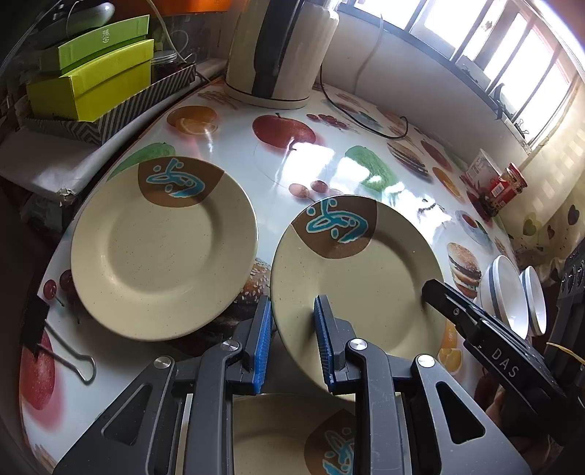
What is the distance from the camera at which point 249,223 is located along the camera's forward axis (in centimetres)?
15.8

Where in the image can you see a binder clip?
(55, 344)

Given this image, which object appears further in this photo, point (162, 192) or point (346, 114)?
point (346, 114)

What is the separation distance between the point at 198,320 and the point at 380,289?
121 millimetres

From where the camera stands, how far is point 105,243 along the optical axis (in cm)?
12.6

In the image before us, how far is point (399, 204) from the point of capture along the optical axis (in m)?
0.253

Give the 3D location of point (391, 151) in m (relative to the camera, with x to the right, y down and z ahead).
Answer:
(0.166, -0.155, 0.323)

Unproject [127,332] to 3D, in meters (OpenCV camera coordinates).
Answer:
(-0.097, 0.052, 0.099)

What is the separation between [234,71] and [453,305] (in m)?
0.378

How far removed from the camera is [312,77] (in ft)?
0.889

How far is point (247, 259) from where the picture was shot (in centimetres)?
14.4

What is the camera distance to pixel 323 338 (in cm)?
8.5

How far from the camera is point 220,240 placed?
0.153m

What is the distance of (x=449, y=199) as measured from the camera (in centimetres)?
31.7

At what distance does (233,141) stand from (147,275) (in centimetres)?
16.9

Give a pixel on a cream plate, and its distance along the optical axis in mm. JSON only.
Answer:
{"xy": [358, 285], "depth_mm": 145}

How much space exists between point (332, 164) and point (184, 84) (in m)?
0.294

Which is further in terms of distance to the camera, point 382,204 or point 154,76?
point 154,76

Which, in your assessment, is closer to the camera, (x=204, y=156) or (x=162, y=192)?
(x=162, y=192)
